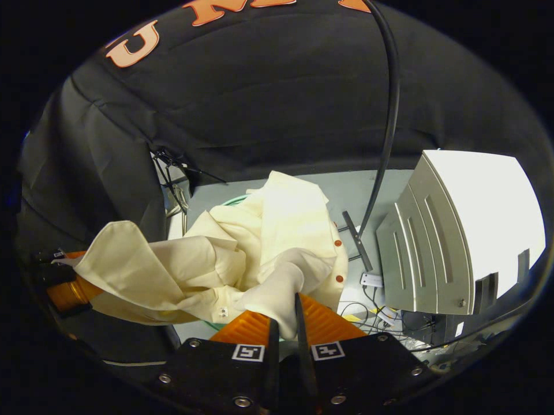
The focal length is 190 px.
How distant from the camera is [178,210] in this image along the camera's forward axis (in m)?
1.065

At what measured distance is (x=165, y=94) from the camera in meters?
0.520

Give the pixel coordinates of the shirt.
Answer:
(232, 253)

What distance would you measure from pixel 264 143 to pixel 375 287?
0.967 metres

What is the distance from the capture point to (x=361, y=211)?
901 millimetres

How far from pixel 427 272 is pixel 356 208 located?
605 mm

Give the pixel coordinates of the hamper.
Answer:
(232, 201)

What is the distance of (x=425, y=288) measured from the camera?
0.331 meters

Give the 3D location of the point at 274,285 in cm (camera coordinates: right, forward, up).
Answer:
(-0.2, 14.3, -7.5)

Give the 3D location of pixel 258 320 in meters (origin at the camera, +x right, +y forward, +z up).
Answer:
(-0.014, 0.109, -0.091)

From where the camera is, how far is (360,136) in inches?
30.50

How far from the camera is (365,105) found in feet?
1.964

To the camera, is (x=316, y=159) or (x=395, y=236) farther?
(x=316, y=159)

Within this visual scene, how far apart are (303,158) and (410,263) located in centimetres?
74.6

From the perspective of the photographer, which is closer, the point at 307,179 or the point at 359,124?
the point at 359,124

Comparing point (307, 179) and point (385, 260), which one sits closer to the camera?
point (385, 260)

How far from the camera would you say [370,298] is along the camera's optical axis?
2.318 feet

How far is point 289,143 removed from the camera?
84.1 centimetres

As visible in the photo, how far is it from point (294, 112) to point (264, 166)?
1.301 feet
